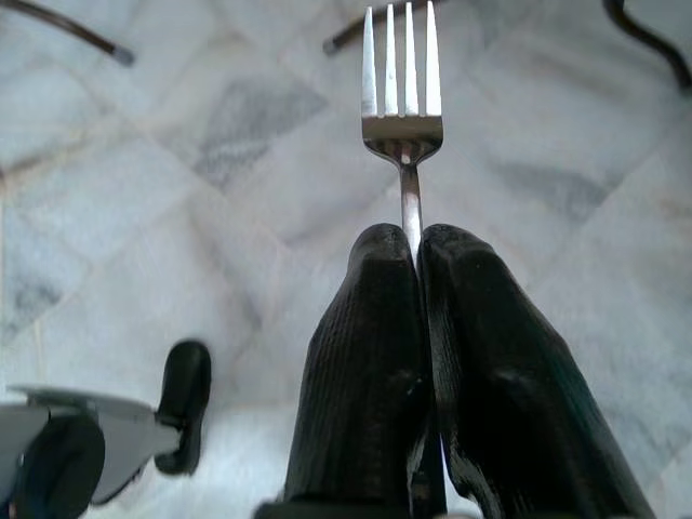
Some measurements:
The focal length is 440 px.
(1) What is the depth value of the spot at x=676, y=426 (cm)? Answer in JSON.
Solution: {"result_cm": 62}
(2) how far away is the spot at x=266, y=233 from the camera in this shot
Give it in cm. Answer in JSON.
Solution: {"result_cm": 71}
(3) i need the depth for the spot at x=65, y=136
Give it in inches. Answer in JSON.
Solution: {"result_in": 30}
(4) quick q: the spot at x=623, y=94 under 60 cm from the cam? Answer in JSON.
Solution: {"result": false}
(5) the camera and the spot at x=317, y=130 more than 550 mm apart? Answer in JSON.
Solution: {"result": true}
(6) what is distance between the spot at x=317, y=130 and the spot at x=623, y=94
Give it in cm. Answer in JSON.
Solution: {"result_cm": 60}
